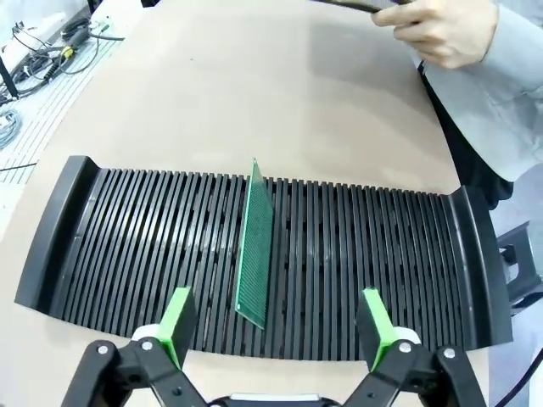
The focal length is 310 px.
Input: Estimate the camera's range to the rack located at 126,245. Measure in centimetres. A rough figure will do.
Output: Around 27 centimetres.
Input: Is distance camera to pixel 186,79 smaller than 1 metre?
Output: Yes.
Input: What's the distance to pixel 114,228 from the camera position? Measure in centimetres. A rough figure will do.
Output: Around 29 centimetres.
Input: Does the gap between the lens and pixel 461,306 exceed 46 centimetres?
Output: No.
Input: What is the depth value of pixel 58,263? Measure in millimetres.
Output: Around 251 millimetres.
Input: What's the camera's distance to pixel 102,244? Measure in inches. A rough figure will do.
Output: Around 11 inches.
